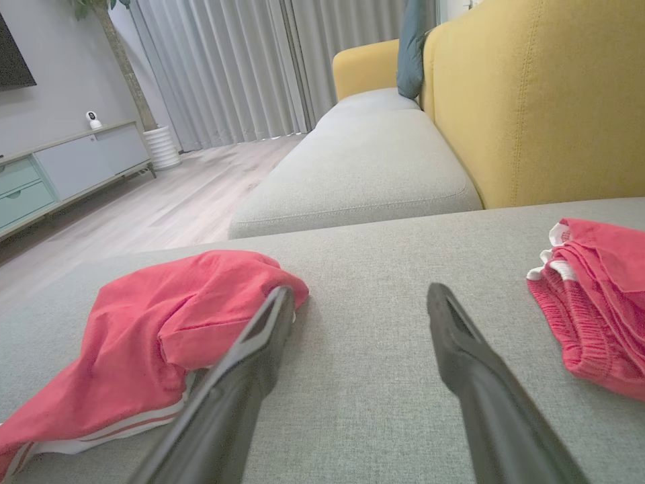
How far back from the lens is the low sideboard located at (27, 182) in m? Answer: 2.14
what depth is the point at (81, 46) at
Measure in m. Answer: 3.05
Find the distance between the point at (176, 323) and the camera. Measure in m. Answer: 0.22
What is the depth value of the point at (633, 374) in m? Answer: 0.17
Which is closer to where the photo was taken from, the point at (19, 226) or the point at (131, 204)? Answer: point at (19, 226)
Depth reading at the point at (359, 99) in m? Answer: 2.24
